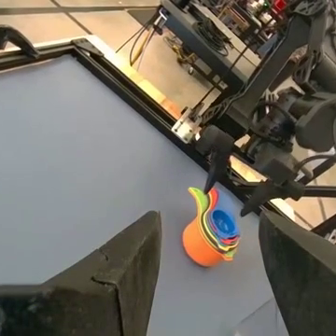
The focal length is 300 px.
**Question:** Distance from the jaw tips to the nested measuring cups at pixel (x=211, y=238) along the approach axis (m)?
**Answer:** about 0.305 m

